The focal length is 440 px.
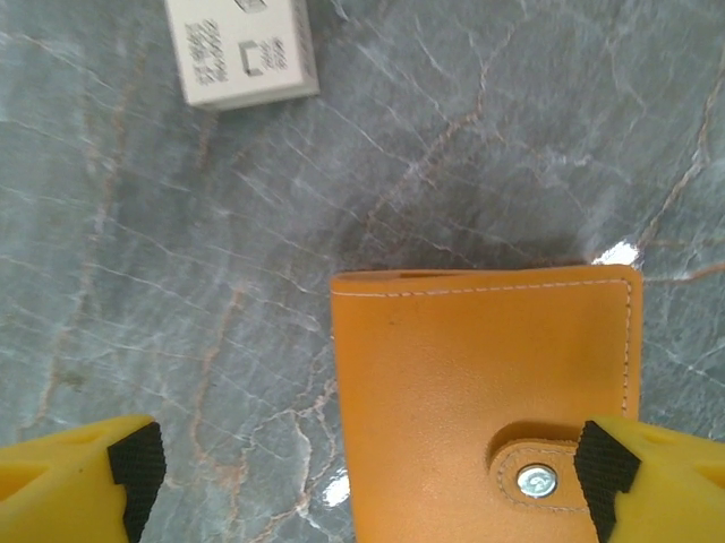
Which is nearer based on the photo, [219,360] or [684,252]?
[684,252]

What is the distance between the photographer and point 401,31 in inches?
4.32

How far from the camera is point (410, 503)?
0.115 m

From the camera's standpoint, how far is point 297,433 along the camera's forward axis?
14.2 centimetres

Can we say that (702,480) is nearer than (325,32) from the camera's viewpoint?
Yes

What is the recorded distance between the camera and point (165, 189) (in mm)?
129

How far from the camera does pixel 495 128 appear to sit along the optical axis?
0.112 meters

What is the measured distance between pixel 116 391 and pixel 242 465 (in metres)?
0.050

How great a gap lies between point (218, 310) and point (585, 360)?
102mm

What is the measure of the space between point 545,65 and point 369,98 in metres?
0.044

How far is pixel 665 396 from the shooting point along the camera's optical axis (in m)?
0.123

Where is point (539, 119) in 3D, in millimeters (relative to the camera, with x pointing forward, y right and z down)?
(110, 43, -37)

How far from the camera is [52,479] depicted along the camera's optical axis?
0.211 ft

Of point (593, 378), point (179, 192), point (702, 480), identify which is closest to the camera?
point (702, 480)

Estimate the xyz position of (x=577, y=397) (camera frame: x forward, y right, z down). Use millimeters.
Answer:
(103, 49, 30)

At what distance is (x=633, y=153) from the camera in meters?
0.109

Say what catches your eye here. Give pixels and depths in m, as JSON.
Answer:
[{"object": "white printed box", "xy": [241, 51], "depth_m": 0.103}, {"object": "flat orange leather card holder", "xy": [488, 396], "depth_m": 0.105}]

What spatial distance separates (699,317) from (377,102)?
0.335 feet
